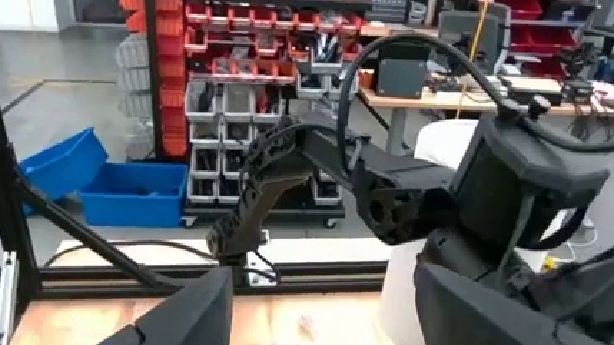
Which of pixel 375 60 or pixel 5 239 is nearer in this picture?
pixel 5 239

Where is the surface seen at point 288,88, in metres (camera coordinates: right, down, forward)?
(-0.102, -0.437, 2.456)

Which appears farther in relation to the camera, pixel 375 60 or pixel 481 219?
pixel 375 60

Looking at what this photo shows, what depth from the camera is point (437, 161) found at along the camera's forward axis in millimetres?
454

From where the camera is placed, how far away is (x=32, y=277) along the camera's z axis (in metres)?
0.78

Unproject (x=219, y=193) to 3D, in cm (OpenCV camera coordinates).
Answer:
(-47.5, 11.8, 248.1)

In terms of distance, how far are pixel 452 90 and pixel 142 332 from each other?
2761 mm

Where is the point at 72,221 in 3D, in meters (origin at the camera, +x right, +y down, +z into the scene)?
(-0.402, 0.083, 0.763)

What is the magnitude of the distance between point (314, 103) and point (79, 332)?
1.86 m

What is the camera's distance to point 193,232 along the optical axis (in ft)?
8.00

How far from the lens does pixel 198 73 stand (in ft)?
7.85

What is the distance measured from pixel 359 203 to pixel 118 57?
8.798 feet

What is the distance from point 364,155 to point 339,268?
561 mm

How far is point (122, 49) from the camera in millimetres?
2680

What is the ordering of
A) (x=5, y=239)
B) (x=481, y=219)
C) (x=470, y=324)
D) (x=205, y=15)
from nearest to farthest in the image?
(x=470, y=324) < (x=481, y=219) < (x=5, y=239) < (x=205, y=15)

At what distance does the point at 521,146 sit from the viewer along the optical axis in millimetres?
286

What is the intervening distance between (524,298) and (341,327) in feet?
1.84

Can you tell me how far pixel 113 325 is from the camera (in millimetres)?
772

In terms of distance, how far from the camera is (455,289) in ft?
0.29

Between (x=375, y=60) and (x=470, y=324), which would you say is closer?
(x=470, y=324)

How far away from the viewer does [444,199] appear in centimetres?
34.1

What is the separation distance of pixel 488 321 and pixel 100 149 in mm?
2798

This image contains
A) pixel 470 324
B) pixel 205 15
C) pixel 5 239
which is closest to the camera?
pixel 470 324
